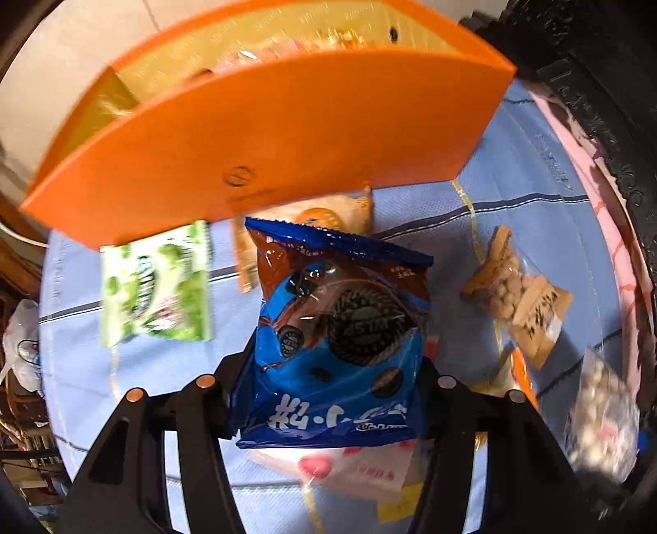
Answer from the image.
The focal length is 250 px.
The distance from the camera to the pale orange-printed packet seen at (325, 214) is 15.4 centimeters.
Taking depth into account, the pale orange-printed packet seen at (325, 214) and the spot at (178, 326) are 12.4 centimeters apart.
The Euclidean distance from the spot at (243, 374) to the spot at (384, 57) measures 13.7 centimeters.
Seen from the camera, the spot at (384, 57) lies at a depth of 7.3 centimeters.
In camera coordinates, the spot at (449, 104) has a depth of 10.0 centimeters.
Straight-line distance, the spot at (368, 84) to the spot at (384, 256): 7.8 centimeters.
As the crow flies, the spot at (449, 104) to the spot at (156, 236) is 22.0 centimeters.
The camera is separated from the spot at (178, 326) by 14.9 centimeters.
